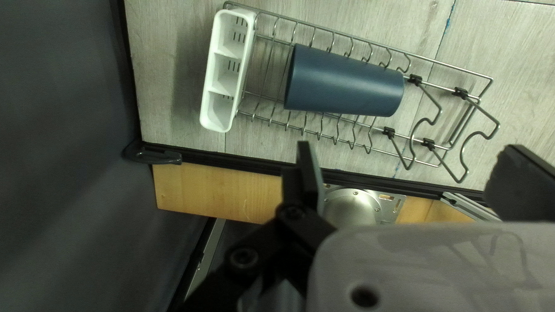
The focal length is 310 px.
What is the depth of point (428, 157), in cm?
52.7
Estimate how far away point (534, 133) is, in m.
0.486
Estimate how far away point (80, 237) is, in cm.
44.0
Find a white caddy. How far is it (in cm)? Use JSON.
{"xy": [247, 52], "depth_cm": 39.6}
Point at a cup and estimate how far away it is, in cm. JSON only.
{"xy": [347, 81], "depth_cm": 39.8}
